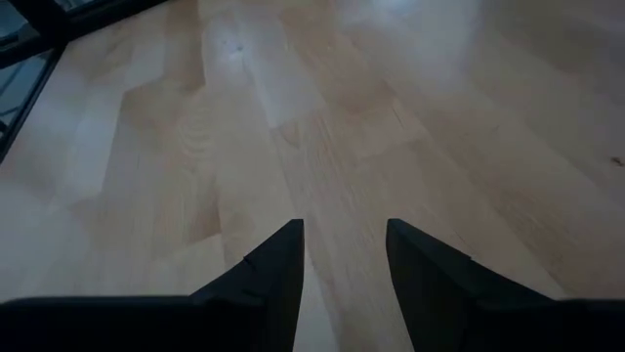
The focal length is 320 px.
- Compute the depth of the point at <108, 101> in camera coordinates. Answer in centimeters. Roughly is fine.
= 31
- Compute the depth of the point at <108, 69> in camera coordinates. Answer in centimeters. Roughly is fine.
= 36
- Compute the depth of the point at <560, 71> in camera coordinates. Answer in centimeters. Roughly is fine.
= 19
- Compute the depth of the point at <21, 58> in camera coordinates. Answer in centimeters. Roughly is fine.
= 46
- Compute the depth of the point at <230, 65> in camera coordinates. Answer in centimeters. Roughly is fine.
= 29
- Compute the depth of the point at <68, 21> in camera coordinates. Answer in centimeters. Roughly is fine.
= 45
